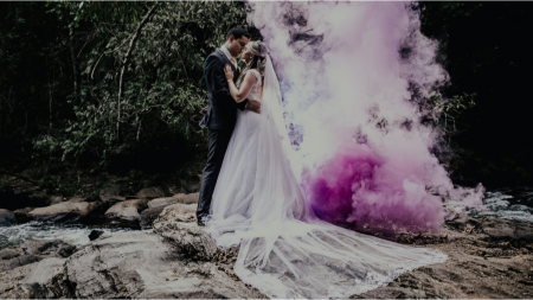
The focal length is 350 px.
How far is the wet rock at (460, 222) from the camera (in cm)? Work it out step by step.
Opposite edges: (445, 221), (480, 226)
Actual size ≈ 41.0 cm
Size in pixels = √((480 − 445)² + (226 − 221)²) = 35 px
Distance = focal length × actual size ÷ size in pixels = 350 × 41.0 ÷ 35 = 410.0 cm
